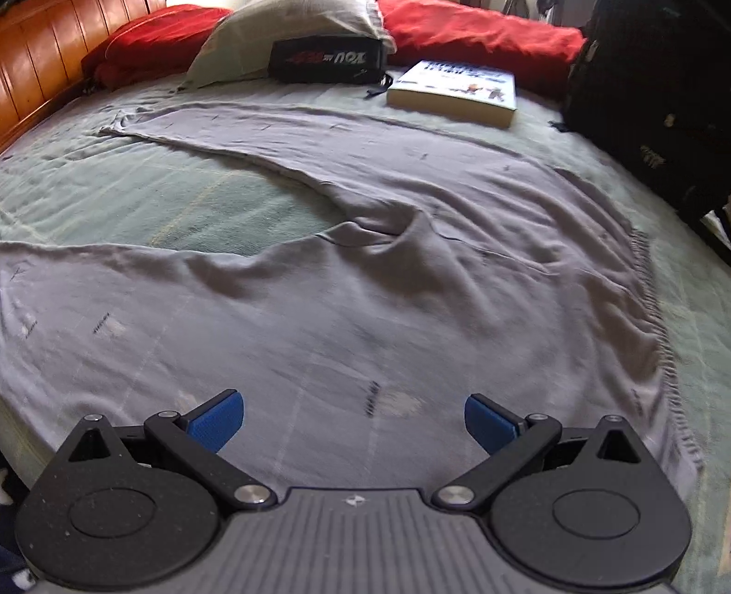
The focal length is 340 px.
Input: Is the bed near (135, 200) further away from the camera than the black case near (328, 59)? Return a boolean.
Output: false
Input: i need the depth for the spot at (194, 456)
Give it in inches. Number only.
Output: 2.6
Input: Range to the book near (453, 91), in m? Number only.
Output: 0.431
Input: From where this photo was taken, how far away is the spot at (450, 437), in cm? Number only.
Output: 15.9
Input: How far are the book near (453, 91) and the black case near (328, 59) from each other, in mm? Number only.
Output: 233
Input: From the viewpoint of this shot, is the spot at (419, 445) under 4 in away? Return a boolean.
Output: false
